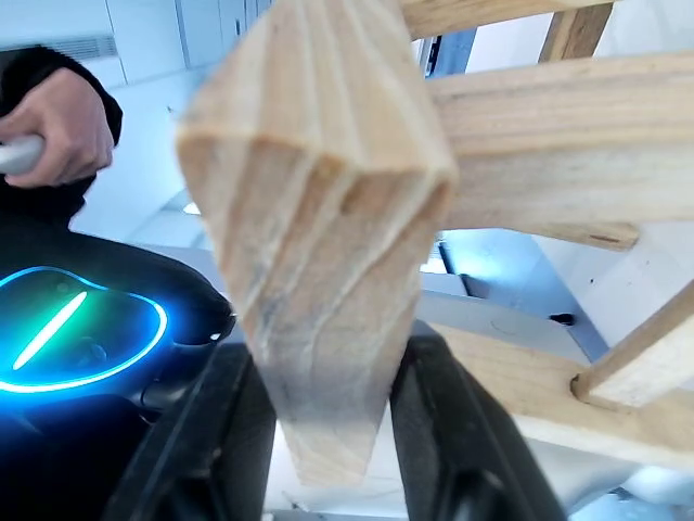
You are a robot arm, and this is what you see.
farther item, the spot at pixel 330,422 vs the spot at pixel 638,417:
the spot at pixel 638,417
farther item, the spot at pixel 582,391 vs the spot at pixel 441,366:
the spot at pixel 582,391
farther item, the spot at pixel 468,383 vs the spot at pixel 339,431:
the spot at pixel 339,431
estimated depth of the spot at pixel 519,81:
6 cm
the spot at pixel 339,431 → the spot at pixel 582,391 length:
10 cm
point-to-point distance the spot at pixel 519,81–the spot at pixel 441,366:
6 cm
